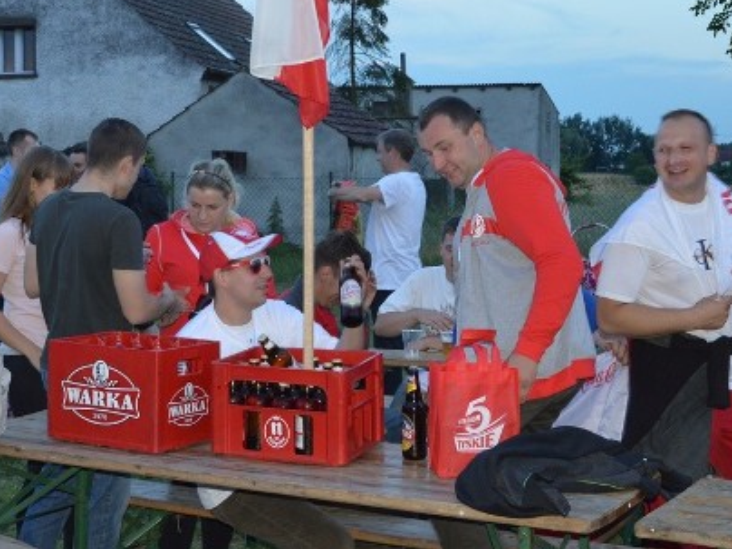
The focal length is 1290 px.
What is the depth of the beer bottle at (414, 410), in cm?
400.4
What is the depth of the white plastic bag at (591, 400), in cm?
440.2
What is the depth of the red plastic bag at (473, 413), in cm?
367.0
